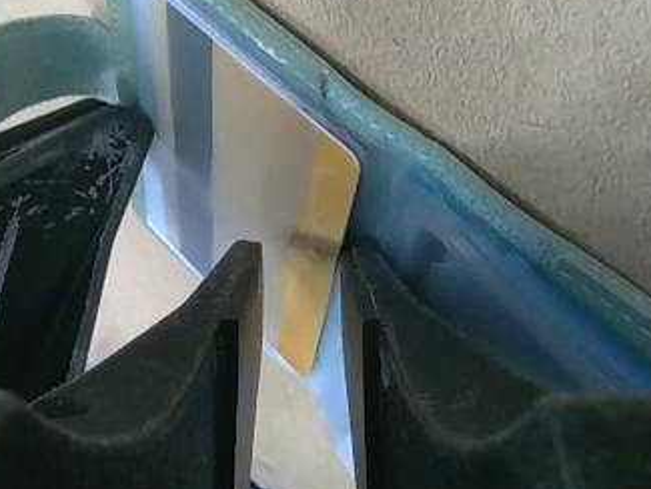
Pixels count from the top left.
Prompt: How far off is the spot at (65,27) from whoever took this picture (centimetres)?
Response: 16.7 centimetres

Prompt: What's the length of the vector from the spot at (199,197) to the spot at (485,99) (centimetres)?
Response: 9.5 centimetres

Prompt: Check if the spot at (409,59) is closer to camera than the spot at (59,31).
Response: yes

